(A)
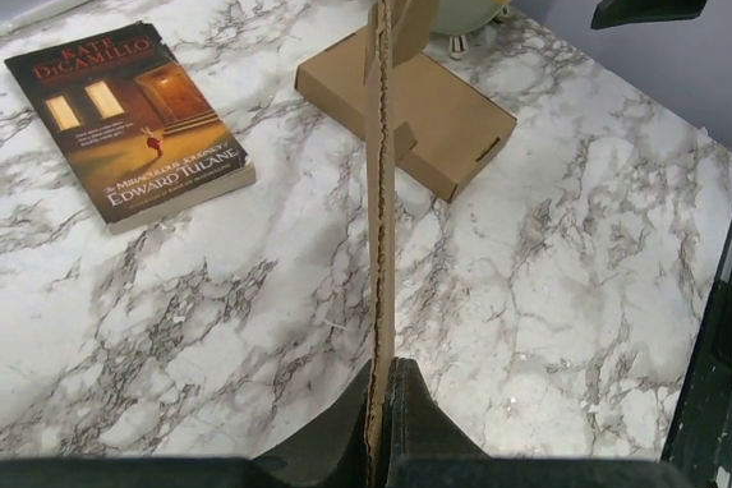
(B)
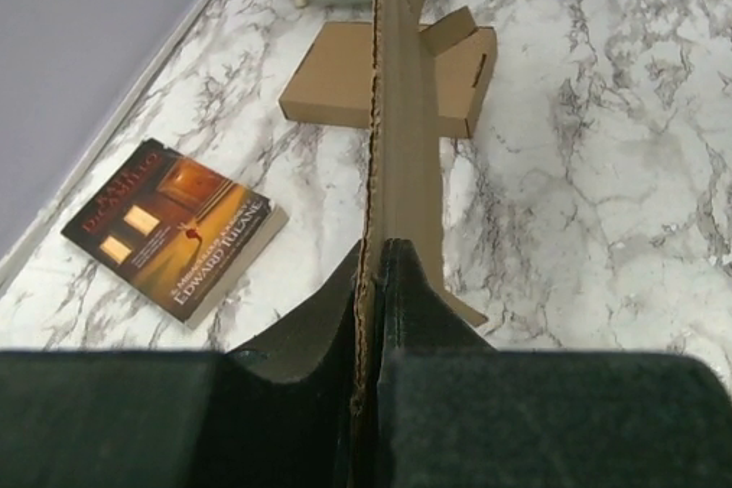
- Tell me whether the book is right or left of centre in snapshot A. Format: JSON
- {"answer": "left"}
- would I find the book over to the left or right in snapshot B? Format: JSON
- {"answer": "left"}
